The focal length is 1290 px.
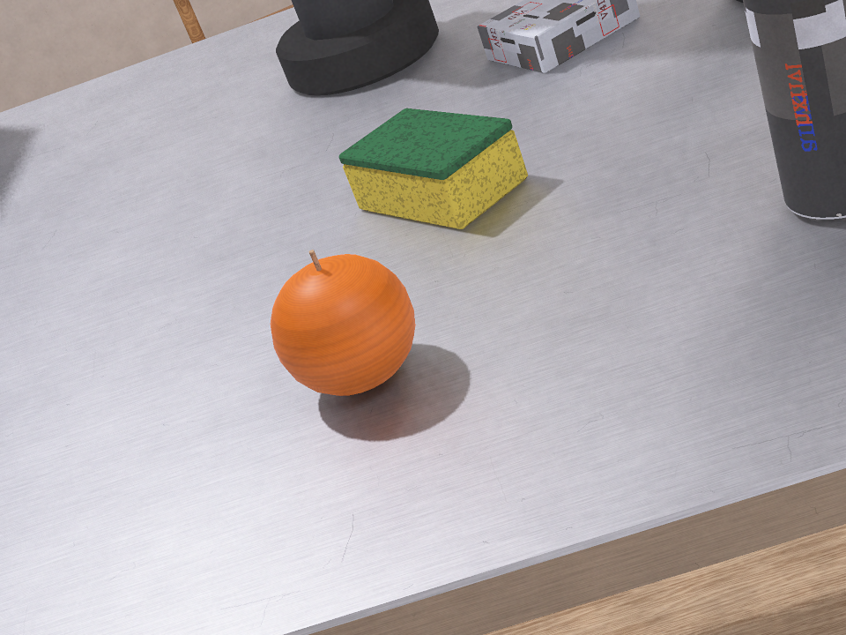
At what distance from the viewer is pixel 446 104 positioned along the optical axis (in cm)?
87.4

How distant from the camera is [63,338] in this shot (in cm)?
76.5

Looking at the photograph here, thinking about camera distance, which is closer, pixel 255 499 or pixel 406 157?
pixel 255 499

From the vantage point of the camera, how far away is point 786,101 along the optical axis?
0.571 metres

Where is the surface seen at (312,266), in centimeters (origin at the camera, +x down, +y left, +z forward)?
(-2.3, 5.1, 59.5)

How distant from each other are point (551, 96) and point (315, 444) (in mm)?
340

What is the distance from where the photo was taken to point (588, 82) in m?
0.827

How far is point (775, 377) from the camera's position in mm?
519

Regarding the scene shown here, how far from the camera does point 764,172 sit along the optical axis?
2.160 ft

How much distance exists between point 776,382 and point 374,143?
32.2 cm

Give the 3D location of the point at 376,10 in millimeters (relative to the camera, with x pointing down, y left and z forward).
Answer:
(-229, 35, 959)

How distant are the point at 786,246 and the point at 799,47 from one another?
0.094 meters

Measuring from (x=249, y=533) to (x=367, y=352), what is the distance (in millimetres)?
95

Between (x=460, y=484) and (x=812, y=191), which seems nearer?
(x=460, y=484)

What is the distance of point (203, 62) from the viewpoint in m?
1.142

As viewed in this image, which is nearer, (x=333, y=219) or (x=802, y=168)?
(x=802, y=168)

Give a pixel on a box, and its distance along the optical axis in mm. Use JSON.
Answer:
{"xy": [552, 30], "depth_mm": 854}

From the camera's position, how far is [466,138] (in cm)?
71.9
